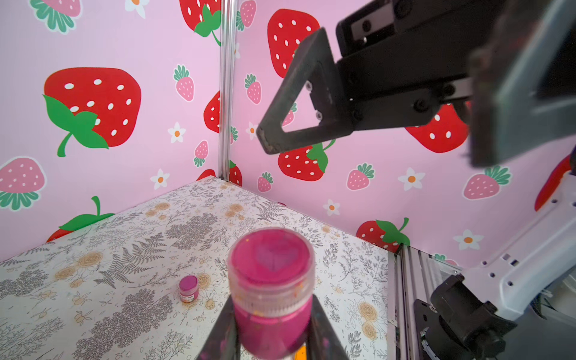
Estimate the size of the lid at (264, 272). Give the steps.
Real span ≈ 2.9 cm
Endpoints: (228, 272), (314, 272)
Span in the image = 314 - 228 = 86 px
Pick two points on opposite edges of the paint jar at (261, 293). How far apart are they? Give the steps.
Real span ≈ 2.8 cm
Endpoints: (231, 295), (312, 291)
Span in the image = √((312 - 231)² + (295 - 291)²) = 81 px
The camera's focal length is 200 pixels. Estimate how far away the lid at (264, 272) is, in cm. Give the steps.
Depth = focal length × real span / span in the image = 200 × 2.9 / 86 = 6.7 cm
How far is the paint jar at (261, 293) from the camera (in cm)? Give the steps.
Depth = focal length × real span / span in the image = 200 × 2.8 / 81 = 6.9 cm
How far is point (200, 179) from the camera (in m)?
0.780
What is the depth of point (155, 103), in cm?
54.6
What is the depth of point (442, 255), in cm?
57.5
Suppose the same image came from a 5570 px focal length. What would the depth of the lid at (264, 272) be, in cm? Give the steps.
Depth = focal length × real span / span in the image = 5570 × 2.9 / 86 = 187.8 cm
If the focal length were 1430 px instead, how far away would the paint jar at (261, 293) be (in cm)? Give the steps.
Depth = focal length × real span / span in the image = 1430 × 2.8 / 81 = 49.4 cm
